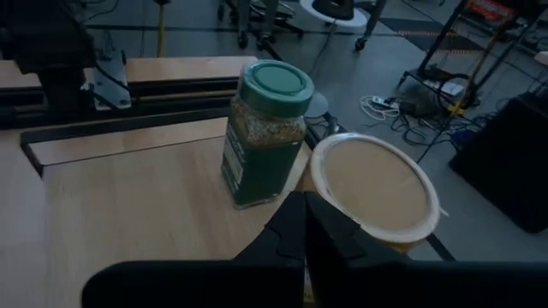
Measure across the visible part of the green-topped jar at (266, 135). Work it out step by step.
Real size: about 5.2 cm
Edges: (227, 128), (301, 142)
Apparent size = sqrt((301 - 227)^2 + (142 - 128)^2) = 75 px
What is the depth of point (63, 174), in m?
0.209
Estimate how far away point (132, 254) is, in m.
0.184
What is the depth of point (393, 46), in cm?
314.5
